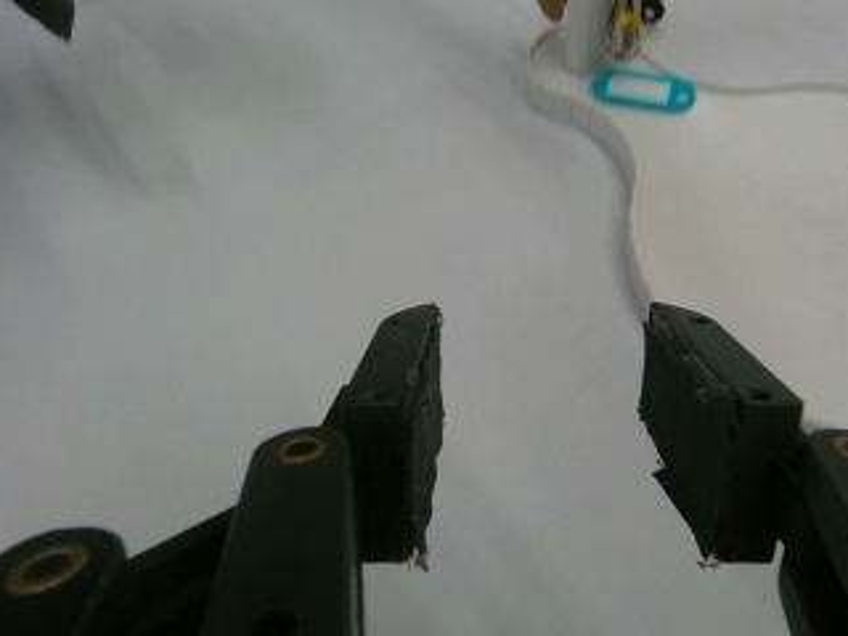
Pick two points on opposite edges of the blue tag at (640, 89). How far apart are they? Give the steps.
Real span ≈ 4.5 cm
Edge pixels: (595, 82), (692, 97)
Span in pixels = √((692 - 595)² + (97 - 82)²) = 98 px
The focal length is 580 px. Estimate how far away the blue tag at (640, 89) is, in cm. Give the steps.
Distance = focal length · real span / span in pixels = 580 · 4.5 / 98 = 26.6 cm
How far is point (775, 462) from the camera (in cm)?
7.3
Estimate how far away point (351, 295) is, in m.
0.243
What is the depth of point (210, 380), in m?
0.229
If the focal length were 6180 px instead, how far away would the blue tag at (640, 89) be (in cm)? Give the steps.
Distance = focal length · real span / span in pixels = 6180 · 4.5 / 98 = 283.8 cm
